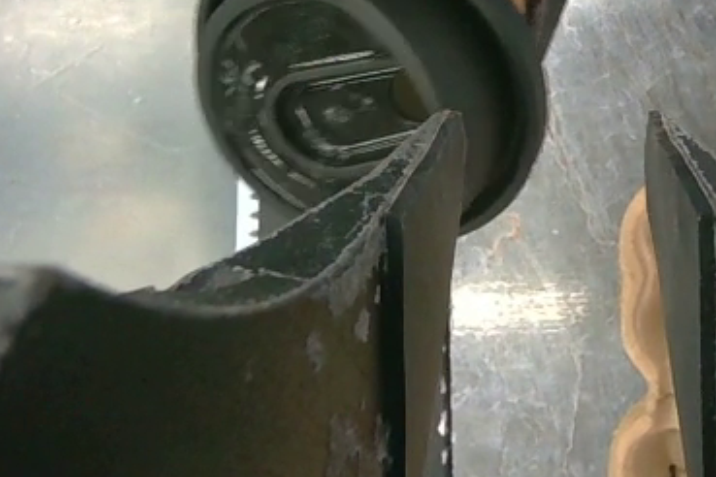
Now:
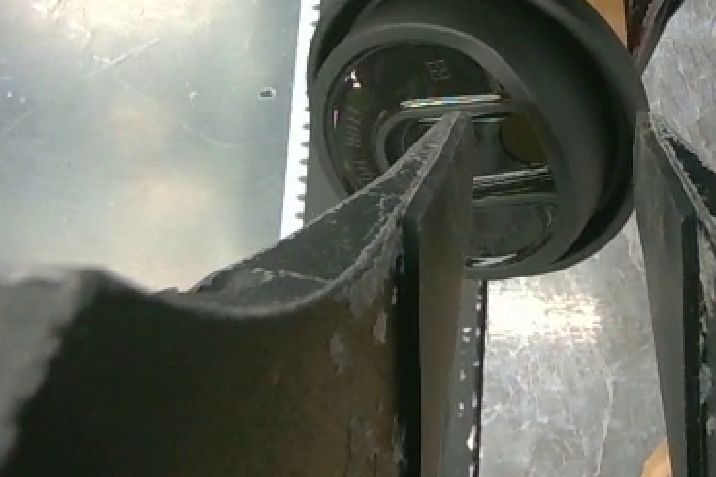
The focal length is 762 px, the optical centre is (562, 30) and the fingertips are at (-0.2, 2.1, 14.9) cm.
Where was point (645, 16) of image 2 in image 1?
out of view
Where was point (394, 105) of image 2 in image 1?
[281, 69]
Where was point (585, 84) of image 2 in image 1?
[473, 40]
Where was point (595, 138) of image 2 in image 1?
[487, 95]
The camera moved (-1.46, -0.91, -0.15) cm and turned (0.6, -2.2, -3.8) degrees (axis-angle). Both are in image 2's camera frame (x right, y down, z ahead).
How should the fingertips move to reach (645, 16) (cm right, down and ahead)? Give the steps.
Same point in image 1: out of view, so can't triangulate
Estimated depth ≈ 20.0 cm
Right of the camera = (x - centre x) · depth / focal length = (645 - 562) · 20.0 / 762 = 2.2 cm
Down from the camera = (y - centre y) · depth / focal length = (16 - 30) · 20.0 / 762 = -0.4 cm
From the fingertips = (right, down, depth) - fingertips = (2.2, -0.4, 20.0) - (-0.2, 2.1, 14.9) = (2.4, -2.5, 5.1) cm
Would the fingertips close on that exact spot? no
